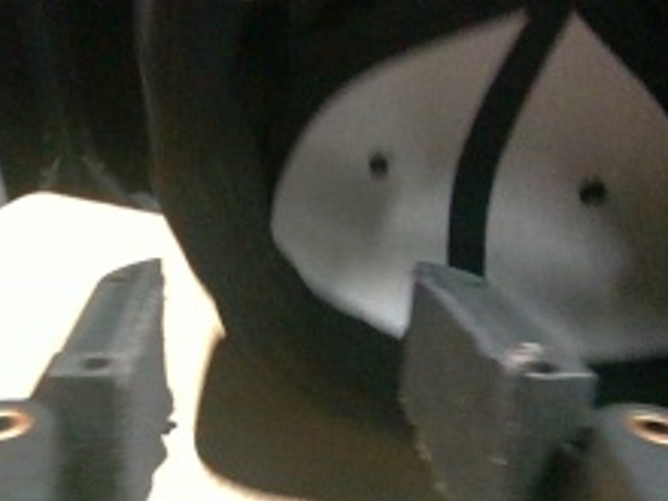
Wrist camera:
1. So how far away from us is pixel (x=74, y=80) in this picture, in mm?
1397 mm.
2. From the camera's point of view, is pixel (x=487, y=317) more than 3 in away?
Yes.
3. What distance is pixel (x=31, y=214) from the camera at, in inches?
24.4 in.
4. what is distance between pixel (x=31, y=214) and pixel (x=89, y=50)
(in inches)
34.4 in.
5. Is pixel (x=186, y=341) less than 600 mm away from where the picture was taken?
Yes.
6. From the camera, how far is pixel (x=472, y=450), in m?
0.086 m.
